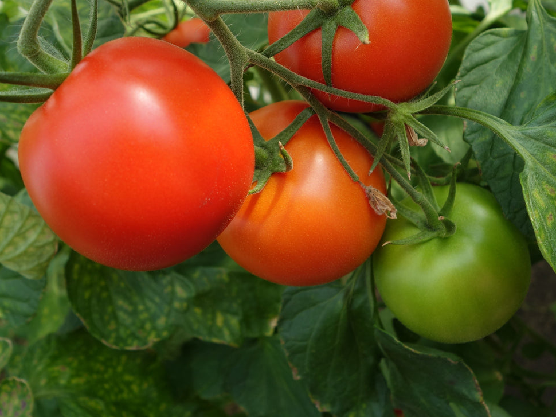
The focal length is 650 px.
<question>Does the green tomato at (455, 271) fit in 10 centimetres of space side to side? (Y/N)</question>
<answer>Y</answer>
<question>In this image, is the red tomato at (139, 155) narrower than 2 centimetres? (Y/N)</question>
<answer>N</answer>
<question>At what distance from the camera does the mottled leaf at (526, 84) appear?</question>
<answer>about 26.7 centimetres</answer>
